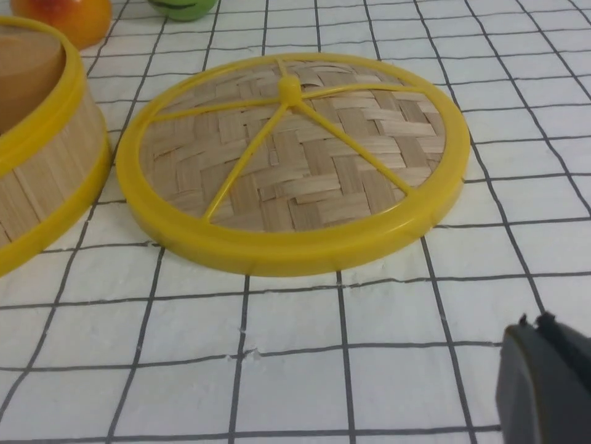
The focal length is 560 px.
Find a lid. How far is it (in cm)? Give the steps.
Pixel: (294, 166)
Endpoints: (117, 171), (469, 158)
Apparent size = √((469 - 117)² + (171 - 158)²) = 352 px
Actual size ≈ 21.2 cm
Distance = focal length · actual size / apparent size = 560 · 21.2 / 352 = 33.7 cm
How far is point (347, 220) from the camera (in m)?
0.293
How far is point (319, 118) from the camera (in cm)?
34.0
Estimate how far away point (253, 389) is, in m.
0.245
